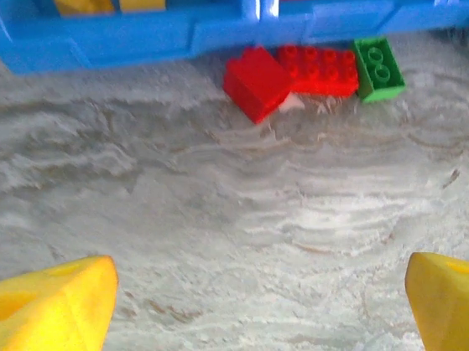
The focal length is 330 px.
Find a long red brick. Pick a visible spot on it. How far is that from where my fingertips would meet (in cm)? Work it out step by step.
Where the fingertips would meet: at (259, 274), depth ≈ 9.3 cm
Long red brick: at (318, 69), depth ≈ 24.9 cm
Forward = object depth - fingertip depth = 24.9 - 9.3 = 15.6 cm
Right of the fingertips ≈ 4.7 cm
Down from the fingertips ≈ -9.7 cm
Straight-line distance = sqrt(forward^2 + right^2 + down^2) = sqrt(15.6^2 + 4.7^2 + (-9.7)^2) = 19.0 cm
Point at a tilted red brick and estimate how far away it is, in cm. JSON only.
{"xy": [255, 83], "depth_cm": 22.5}
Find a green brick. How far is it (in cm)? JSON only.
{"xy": [378, 70], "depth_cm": 26.4}
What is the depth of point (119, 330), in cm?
19.1
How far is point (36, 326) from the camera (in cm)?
6.3
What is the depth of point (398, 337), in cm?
22.2
